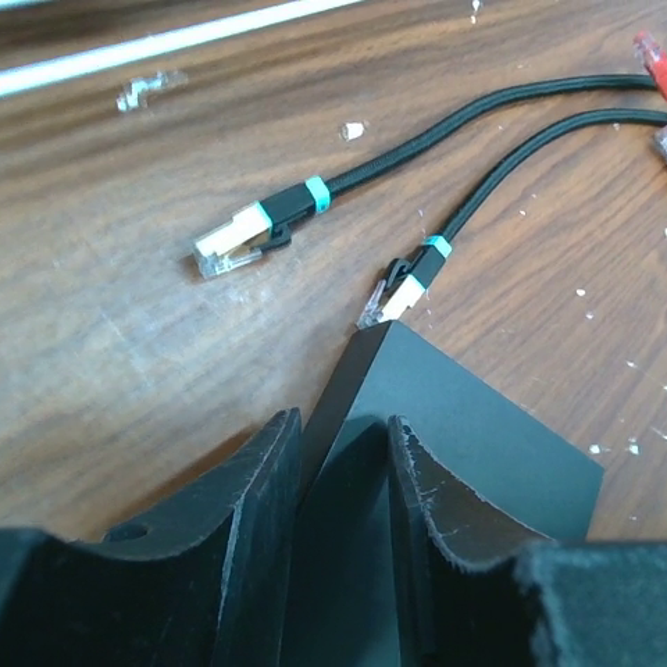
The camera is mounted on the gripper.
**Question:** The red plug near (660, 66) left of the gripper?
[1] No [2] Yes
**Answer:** [1] No

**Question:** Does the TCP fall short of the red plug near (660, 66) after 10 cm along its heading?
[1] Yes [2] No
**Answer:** [1] Yes

